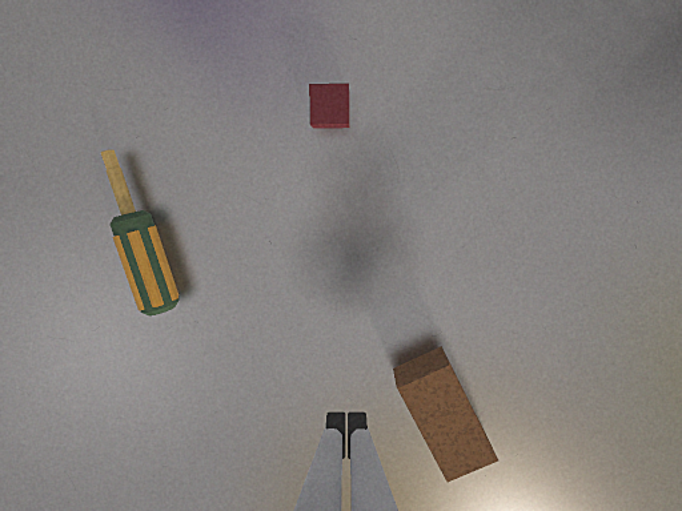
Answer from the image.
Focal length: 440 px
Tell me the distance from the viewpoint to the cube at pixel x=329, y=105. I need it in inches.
8.7 inches
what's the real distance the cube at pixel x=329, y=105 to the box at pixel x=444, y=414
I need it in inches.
7.0 inches
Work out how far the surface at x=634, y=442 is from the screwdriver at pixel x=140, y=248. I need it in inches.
12.4 inches
